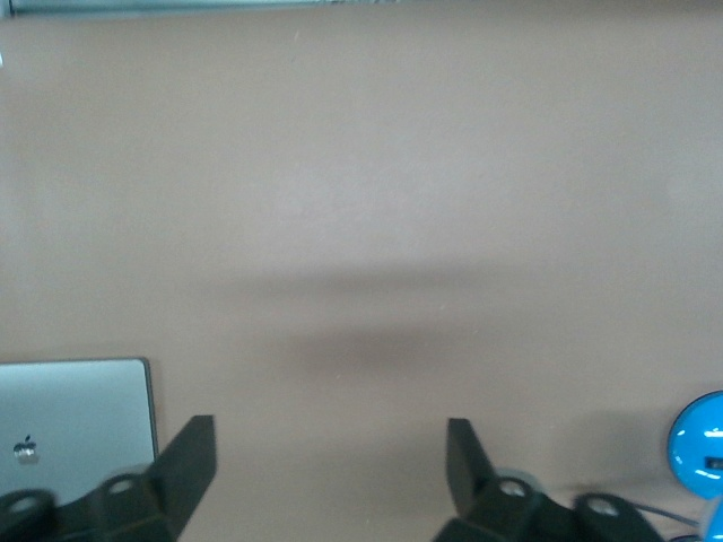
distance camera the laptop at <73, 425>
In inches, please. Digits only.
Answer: 20.4
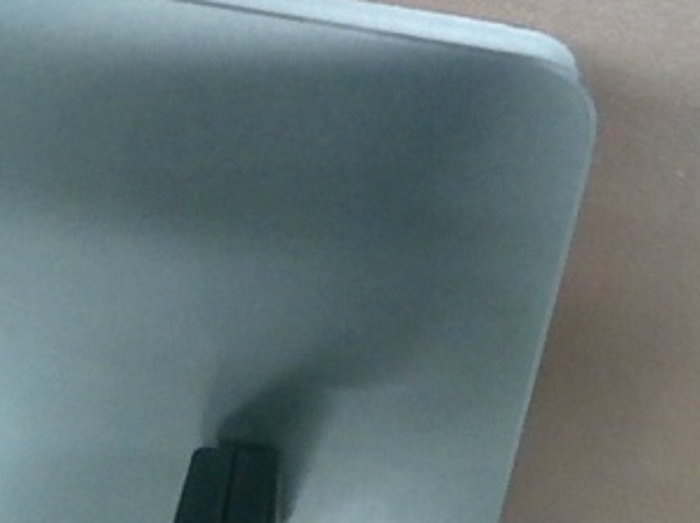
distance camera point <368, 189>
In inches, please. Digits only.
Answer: 6.4
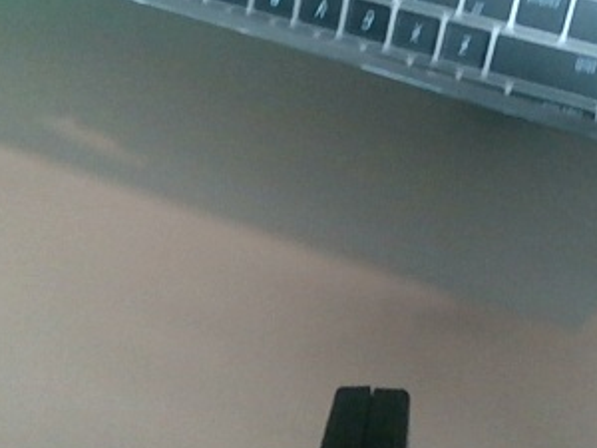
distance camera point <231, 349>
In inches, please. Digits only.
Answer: 13.7
